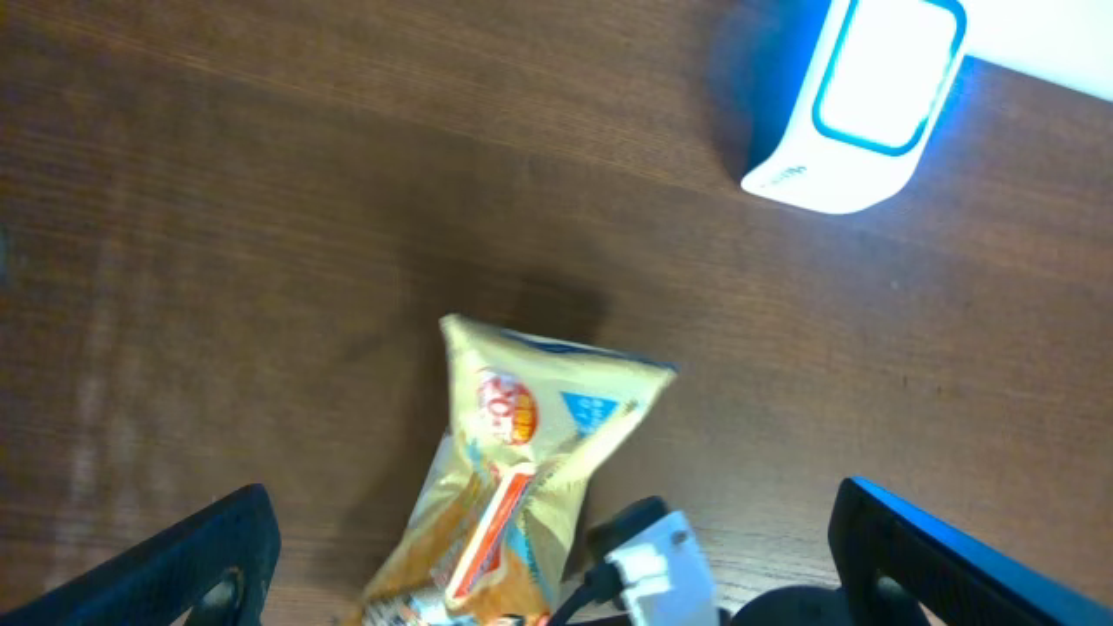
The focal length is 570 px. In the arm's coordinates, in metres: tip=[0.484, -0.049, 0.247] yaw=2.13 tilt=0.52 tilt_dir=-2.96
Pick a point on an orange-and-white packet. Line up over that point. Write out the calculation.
Orange-and-white packet: pixel (550, 397)
Going straight down, the gripper lands at: (479, 394)
Error right in the picture: about 0.034 m
Error up in the picture: about -0.002 m
Picture right, in the arm's axes = (cos(yaw), sin(yaw)) = (cos(2.13), sin(2.13)) = (-0.531, 0.848)
Picture up, in the arm's axes = (-sin(yaw), cos(yaw)) = (-0.848, -0.531)
Move = error right * picture right + error up * picture up = 0.034 * (-0.531, 0.848) + (-0.002) * (-0.848, -0.531) = (-0.016, 0.030) m
Goal = tip + move = (0.484, -0.049) + (-0.016, 0.030) = (0.468, -0.019) m
Length of the move = sqrt((-0.016)^2 + 0.030^2) = 0.034 m
Lined up already (within 0.02 m)? 0.034 >= 0.02, so no
